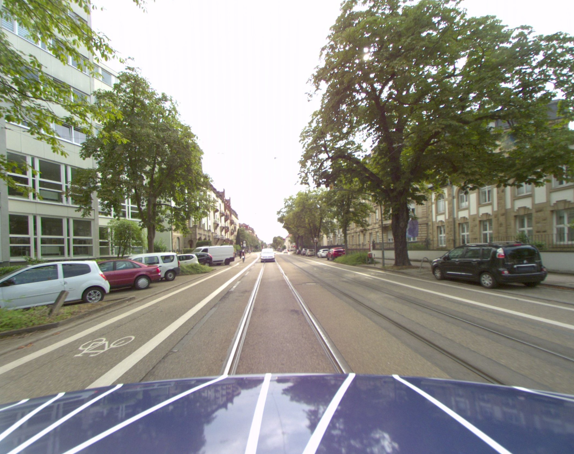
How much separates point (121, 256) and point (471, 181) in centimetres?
2781

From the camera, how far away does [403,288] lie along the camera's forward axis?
9.78m

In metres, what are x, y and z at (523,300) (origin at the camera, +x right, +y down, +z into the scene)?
(7.06, 2.24, 7.80)

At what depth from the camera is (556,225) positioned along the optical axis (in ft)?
59.0

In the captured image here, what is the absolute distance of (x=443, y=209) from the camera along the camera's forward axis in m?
28.5

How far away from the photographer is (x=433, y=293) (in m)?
8.88

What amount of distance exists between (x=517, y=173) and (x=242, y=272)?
52.3 feet

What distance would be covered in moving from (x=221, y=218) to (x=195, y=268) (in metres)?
50.2

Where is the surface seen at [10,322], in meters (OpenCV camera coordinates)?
(-5.95, 2.04, 4.71)

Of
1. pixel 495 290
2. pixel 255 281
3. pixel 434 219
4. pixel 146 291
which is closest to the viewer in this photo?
pixel 495 290

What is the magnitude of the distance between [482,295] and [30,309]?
13799mm

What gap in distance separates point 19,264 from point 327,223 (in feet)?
132

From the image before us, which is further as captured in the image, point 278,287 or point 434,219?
point 434,219

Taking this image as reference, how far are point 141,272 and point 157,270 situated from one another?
796mm

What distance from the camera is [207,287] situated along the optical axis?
11265 millimetres

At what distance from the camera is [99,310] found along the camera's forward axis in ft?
22.1

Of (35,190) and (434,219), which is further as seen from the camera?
(434,219)

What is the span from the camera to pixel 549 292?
889 cm

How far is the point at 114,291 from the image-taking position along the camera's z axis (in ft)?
31.3

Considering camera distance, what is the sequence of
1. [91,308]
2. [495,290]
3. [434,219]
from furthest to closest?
[434,219]
[495,290]
[91,308]

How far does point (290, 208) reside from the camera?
204ft

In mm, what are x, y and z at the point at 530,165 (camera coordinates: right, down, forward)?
(9349, -2312, 10584)

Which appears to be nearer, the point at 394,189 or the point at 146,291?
the point at 146,291
